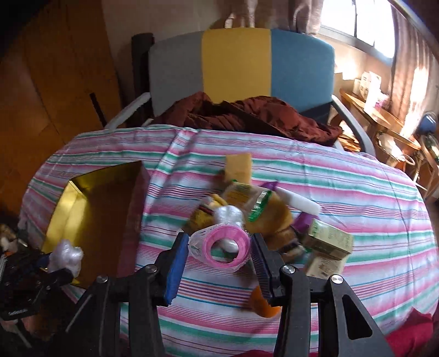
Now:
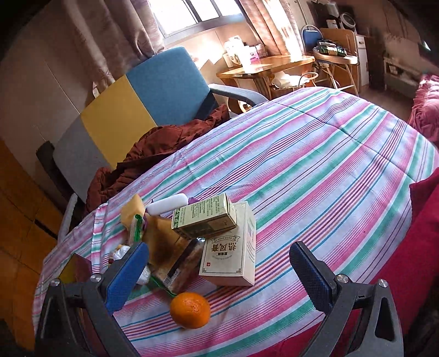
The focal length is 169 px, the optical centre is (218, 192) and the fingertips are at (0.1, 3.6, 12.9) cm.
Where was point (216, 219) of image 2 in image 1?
[341, 251]
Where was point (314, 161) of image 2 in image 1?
[383, 242]
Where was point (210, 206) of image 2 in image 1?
[342, 238]
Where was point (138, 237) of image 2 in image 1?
[259, 212]
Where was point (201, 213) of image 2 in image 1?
[335, 240]
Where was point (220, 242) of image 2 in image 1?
[326, 265]
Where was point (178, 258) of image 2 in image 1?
[277, 249]
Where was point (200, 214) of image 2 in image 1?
[334, 239]
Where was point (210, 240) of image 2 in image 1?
[320, 258]
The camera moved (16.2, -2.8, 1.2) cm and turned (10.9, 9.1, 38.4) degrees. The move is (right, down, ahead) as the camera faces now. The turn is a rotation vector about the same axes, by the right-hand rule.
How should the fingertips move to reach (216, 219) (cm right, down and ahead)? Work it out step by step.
In image 1: (341, 251)
Lens distortion: too large to triangulate
Estimated depth ≈ 17.7 cm
Right of the camera = (x − centre x) × depth ÷ focal length = (216 − 218) × 17.7 ÷ 169 = -0.2 cm
Down from the camera = (y − centre y) × depth ÷ focal length = (219 − 192) × 17.7 ÷ 169 = 2.8 cm
From the fingertips = (right, down, depth) − fingertips = (-0.2, 2.8, 17.7) − (0.1, 3.6, 12.9) = (-0.3, -0.8, 4.8) cm
Between the fingers? no
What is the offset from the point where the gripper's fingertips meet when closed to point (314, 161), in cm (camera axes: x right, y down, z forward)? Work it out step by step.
In image 1: (383, 242)
Lens distortion: too large to triangulate
Estimated depth ≈ 26.4 cm
Right of the camera ≈ 17.0 cm
Down from the camera ≈ -5.4 cm
From the fingertips = (right, down, depth) − fingertips = (17.0, -5.4, 26.4) − (0.1, 3.6, 12.9) = (16.9, -9.0, 13.5) cm
Between the fingers? no
